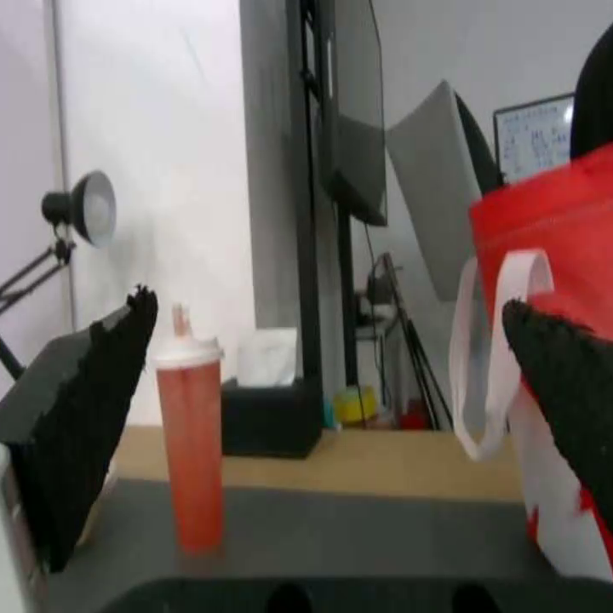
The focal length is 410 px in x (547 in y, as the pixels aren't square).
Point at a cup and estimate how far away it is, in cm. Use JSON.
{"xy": [187, 363], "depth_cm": 47.5}
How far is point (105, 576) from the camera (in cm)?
48.0
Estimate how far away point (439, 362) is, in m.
2.825
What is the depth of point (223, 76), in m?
0.939
